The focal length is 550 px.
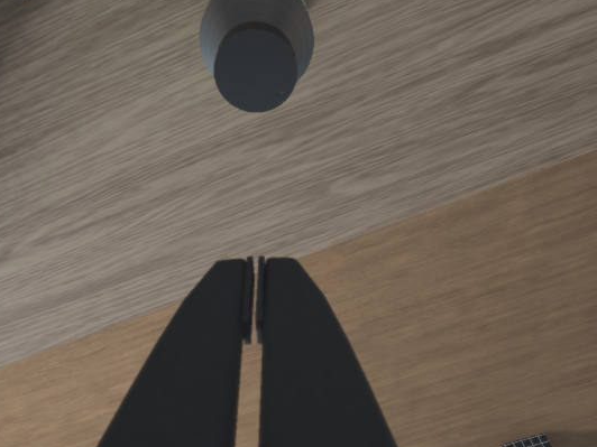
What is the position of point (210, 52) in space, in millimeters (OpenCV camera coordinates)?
(-36, -69, 221)

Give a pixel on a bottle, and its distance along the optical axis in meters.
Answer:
[255,44], 0.191 meters

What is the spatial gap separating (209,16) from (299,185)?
18.0cm

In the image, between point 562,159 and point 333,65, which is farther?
point 562,159

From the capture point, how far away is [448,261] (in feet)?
4.06

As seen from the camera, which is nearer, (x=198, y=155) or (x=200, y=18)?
(x=200, y=18)

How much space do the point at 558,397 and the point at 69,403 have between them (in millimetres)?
1307

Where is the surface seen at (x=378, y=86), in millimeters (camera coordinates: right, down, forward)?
(52, -89, 356)

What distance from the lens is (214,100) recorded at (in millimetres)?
354

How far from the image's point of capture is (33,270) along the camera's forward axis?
16.33 inches

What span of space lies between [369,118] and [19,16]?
0.22 meters

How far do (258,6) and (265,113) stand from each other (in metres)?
0.15

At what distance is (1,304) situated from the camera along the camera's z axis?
1.409 ft

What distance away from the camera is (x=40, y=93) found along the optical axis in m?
0.34

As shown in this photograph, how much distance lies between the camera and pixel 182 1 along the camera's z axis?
322 mm

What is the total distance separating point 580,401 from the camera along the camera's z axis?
59.59 inches

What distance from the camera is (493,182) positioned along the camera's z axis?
397 mm
